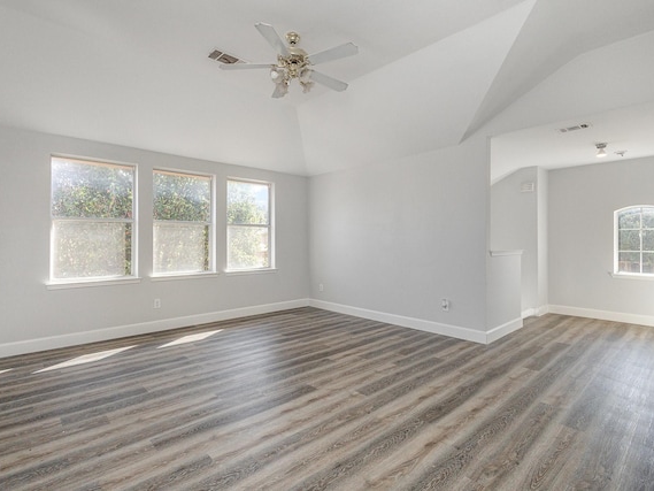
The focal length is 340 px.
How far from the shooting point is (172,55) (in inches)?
141

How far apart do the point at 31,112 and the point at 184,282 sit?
2.68m

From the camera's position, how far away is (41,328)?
4033 mm

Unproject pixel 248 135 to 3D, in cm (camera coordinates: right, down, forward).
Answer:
(-117, -165, 512)

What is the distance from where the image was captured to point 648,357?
12.5 feet

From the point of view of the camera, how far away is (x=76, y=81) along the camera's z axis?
359cm

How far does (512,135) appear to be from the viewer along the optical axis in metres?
4.11

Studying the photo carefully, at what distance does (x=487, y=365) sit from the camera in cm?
355

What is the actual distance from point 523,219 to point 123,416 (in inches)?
241

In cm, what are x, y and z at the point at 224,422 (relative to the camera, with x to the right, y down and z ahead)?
(-73, 127, 245)

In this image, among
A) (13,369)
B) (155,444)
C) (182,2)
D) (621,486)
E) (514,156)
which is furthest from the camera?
(514,156)

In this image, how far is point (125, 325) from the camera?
15.1 feet

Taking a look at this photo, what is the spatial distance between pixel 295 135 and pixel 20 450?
4.75 meters

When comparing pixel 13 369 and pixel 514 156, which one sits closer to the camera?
pixel 13 369

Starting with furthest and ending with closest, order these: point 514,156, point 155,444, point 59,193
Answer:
1. point 514,156
2. point 59,193
3. point 155,444

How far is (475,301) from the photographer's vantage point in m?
4.32

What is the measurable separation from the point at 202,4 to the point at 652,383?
514cm

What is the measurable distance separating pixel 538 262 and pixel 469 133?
2.87m

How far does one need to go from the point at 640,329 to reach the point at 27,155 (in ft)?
27.5

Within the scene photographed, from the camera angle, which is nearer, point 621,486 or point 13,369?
point 621,486

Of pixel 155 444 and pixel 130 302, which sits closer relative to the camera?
pixel 155 444

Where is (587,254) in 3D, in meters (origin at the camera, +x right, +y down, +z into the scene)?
(4.40, 0.15, 5.77)

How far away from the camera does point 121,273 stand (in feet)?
15.5
